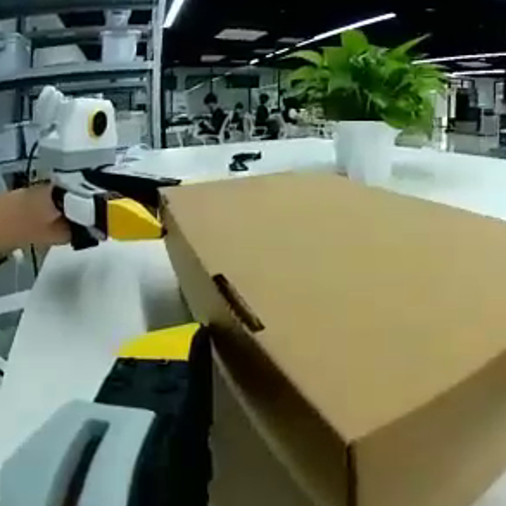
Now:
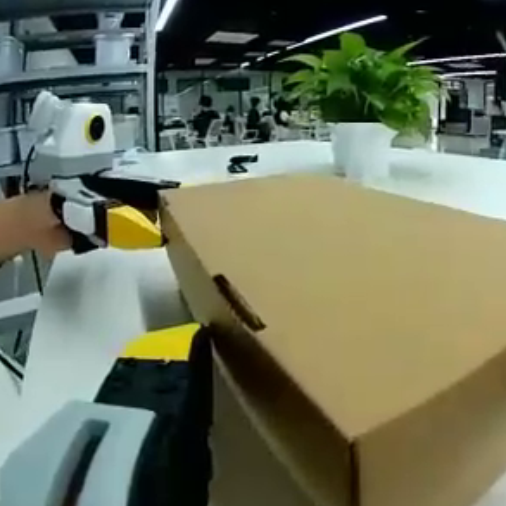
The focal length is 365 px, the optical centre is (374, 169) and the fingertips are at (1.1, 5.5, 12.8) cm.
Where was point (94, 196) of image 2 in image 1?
[95, 188]
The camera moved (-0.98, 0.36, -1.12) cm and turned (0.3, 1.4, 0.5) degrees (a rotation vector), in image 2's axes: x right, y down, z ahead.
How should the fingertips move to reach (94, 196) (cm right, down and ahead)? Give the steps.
Same point in image 1: (95, 188)
Lens distortion: too large to triangulate
Depth ~ 22.2 cm
Right of the camera ~ -22.0 cm
Down from the camera ~ 2.1 cm
From the fingertips = (right, down, depth) - fingertips = (-22.0, 2.1, 22.2) - (1.1, 5.5, 12.8) = (-23.1, -3.4, 9.4) cm
Between the fingers? no
